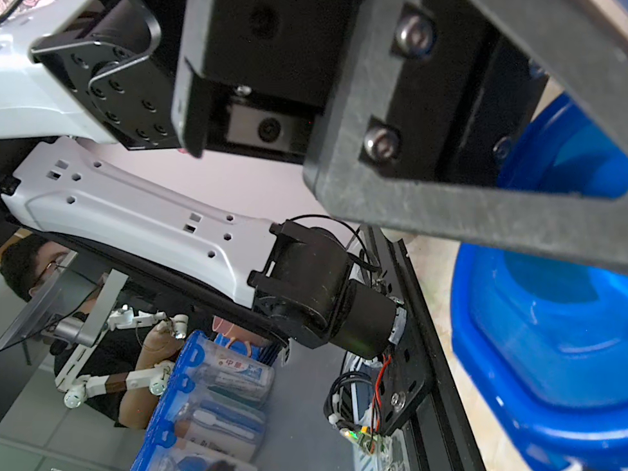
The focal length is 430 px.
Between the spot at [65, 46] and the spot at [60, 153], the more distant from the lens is the spot at [60, 153].
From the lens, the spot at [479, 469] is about 26.6 centimeters away.
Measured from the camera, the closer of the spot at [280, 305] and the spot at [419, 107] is the spot at [419, 107].
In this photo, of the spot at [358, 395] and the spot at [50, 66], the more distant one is the spot at [358, 395].
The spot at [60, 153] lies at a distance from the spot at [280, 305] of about 20.6 centimeters.
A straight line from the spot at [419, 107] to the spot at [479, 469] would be 25.7 centimeters long.
